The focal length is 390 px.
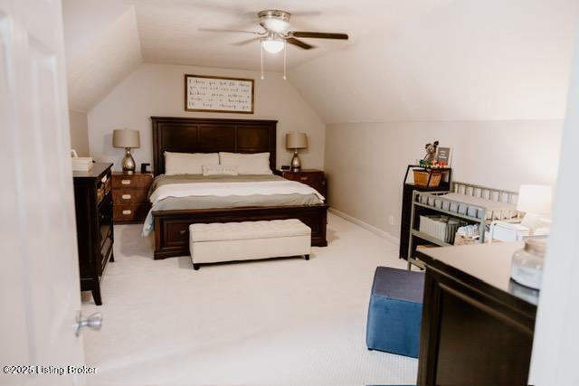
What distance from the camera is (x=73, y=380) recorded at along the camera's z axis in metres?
0.94

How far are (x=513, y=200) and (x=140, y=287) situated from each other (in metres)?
3.28

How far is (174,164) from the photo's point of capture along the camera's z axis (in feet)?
18.4

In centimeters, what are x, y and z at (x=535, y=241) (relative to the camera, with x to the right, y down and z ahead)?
(70, 14, 111)

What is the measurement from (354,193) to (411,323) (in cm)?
364

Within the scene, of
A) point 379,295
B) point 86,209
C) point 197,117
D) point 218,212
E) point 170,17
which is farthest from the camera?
point 197,117

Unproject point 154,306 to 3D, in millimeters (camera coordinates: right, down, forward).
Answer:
(-1041, 877, 2998)

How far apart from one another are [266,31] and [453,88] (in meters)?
1.79

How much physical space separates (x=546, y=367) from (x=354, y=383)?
1.49 metres

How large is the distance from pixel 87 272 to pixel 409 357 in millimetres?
2331

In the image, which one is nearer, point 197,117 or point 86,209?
point 86,209

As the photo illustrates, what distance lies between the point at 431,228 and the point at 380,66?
1.80 m

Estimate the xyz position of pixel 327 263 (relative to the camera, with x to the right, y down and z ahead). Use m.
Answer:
(0.40, 0.73, 4.05)

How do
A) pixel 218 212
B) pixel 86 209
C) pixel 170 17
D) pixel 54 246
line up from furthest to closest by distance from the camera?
pixel 218 212, pixel 170 17, pixel 86 209, pixel 54 246

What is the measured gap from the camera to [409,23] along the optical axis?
11.0ft

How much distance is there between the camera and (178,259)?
4.05 meters

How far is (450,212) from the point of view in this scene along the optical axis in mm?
3445

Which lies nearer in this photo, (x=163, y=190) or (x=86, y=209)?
(x=86, y=209)

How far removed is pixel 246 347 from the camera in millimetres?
2475

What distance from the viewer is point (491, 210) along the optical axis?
10.2 ft

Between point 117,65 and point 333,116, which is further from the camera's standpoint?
point 333,116

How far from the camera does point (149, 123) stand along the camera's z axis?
5.88 metres

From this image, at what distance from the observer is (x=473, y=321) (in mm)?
1138
